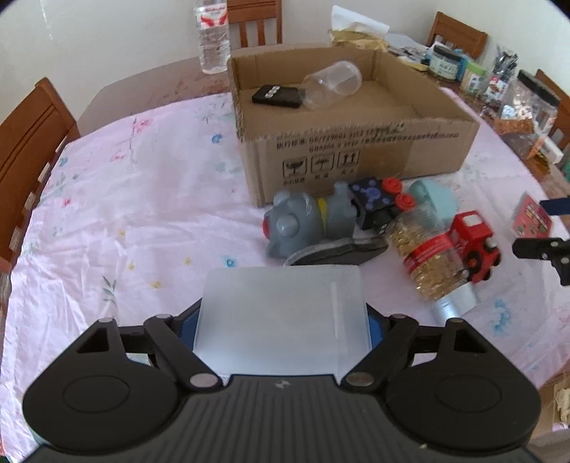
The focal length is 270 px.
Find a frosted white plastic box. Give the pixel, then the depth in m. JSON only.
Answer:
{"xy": [281, 313], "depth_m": 0.115}

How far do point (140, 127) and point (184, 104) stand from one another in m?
0.079

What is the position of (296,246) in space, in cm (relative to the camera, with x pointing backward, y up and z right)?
(-19.2, -0.5, 1.0)

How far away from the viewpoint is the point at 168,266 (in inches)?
8.28

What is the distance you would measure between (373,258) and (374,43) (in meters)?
0.511

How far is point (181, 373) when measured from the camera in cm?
6.0

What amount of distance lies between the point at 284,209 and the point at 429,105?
10.16 inches

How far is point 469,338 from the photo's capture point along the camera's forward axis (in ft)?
0.238

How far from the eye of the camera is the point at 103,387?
4.8 cm

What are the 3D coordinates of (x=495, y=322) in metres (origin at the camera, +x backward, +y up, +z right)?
(-0.171, -0.074, 0.190)

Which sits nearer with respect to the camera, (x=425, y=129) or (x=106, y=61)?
(x=425, y=129)

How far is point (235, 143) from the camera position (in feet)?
0.979

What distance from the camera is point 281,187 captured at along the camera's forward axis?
0.226 meters

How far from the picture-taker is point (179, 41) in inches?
35.89

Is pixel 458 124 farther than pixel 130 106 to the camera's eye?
No

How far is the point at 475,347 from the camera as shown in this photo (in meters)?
0.069

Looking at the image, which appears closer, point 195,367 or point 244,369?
point 195,367

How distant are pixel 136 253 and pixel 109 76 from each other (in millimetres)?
1295
